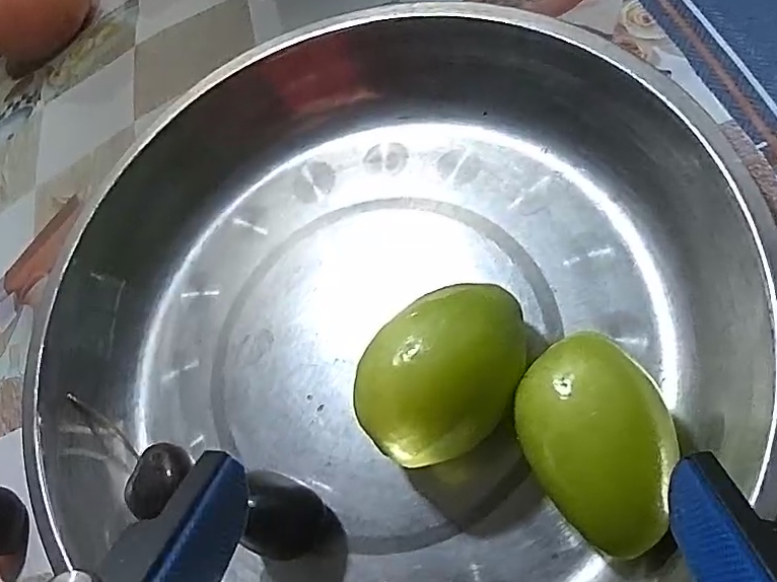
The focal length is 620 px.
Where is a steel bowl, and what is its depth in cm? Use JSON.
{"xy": [368, 161], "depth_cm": 21.7}
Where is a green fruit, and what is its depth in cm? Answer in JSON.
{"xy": [436, 376], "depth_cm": 14.7}
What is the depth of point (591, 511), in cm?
13.5
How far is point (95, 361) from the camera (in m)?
0.192
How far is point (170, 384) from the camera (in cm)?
20.0
